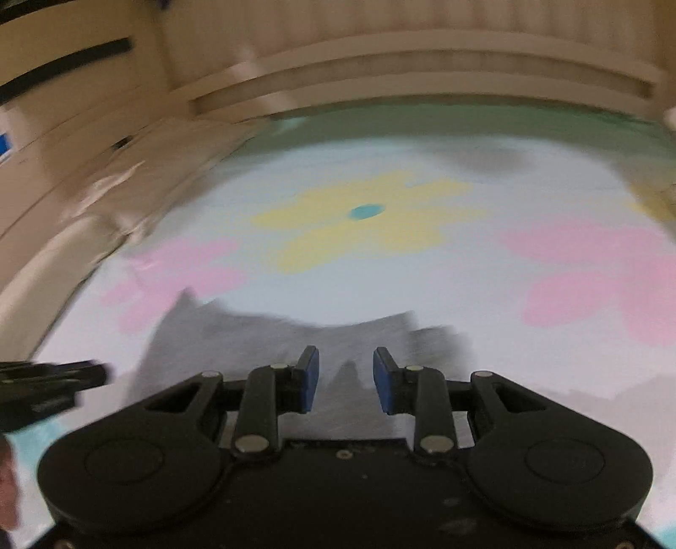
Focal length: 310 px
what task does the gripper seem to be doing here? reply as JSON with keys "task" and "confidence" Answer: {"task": "handling or folding a grey cloth laid out on a bed", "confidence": "medium"}
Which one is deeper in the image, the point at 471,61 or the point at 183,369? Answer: point at 471,61
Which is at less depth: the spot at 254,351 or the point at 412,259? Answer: spot at 254,351
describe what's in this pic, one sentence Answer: A black gripper with blue-tipped fingers points over a bed with a pastel flower-print sheet and a grey piece of fabric lying on it, with a light wooden bed frame behind and part of another black device at the left edge.
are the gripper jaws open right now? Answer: Yes, there's a clear gap between the two fingers.
